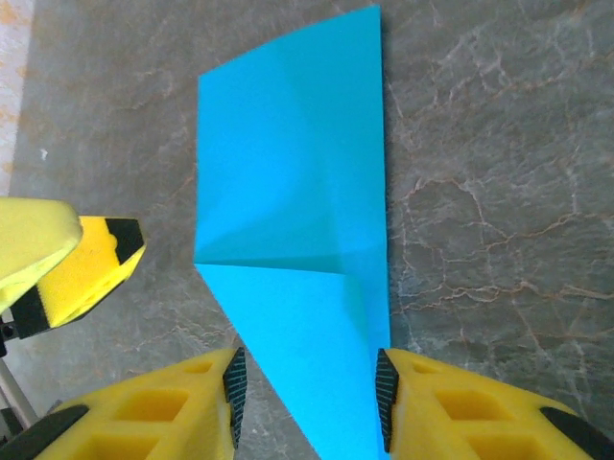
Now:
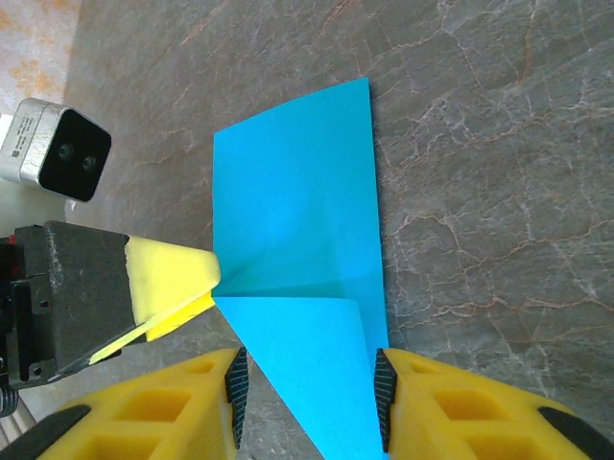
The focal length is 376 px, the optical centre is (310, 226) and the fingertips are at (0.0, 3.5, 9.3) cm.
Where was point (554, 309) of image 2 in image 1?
[599, 299]
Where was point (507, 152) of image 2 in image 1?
[553, 103]
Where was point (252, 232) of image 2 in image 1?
[240, 193]
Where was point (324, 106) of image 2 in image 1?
[325, 42]
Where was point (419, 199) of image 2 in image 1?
[436, 159]
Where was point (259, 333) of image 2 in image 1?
[246, 305]
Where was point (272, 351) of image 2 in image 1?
[260, 325]
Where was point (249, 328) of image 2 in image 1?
[236, 299]
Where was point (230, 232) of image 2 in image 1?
[216, 191]
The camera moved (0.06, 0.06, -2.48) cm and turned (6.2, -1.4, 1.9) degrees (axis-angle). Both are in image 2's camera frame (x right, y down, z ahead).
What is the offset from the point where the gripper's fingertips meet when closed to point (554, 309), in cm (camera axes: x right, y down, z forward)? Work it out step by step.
Same point in image 1: (599, 299)
Lens distortion: small
Corrected for the turn = (599, 299) rotated by (-6.2, 1.4, -1.9) degrees = (625, 334)
Shift in x = 625 - 554 = 71 px
Pixels from centre = 625 - 310 = 315 px
Depth = (focal length × move right - pixels from centre × move ahead) / shift = (376 × 0.06 - 315 × (-2.48)) / 71 = (22.56 - (-781.2)) / 71 = 803.76 / 71 = 11.3 cm
Right of the camera = (x - centre x) × depth / focal length = (554 - 310) × 11.3 / 376 = 7.3 cm
Down from the camera = (y - centre y) × depth / focal length = (309 - 226) × 11.3 / 376 = 2.5 cm
Offset = (right, down, depth) - fingertips = (7.3, 2.5, 11.3) - (0.0, 3.5, 9.3) = (7.3, -1.0, 2.0) cm
Would the fingertips close on that exact spot? no
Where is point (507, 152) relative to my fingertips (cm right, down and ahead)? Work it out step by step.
Same point in image 1: (553, 103)
Lens distortion: small
Corrected for the turn = (553, 103) rotated by (-6.2, 1.4, -1.9) degrees = (555, 137)
Shift in x = 555 - 507 = 48 px
Pixels from centre = 555 - 310 = 245 px
Depth = (focal length × move right - pixels from centre × move ahead) / shift = (376 × 0.06 - 245 × (-2.48)) / 48 = (22.56 - (-607.6)) / 48 = 630.16 / 48 = 13.1 cm
Right of the camera = (x - centre x) × depth / focal length = (507 - 310) × 13.1 / 376 = 6.9 cm
Down from the camera = (y - centre y) × depth / focal length = (152 - 226) × 13.1 / 376 = -2.6 cm
Offset = (right, down, depth) - fingertips = (6.9, -2.6, 13.1) - (0.0, 3.5, 9.3) = (6.9, -6.1, 3.8) cm
Would the fingertips close on that exact spot? no
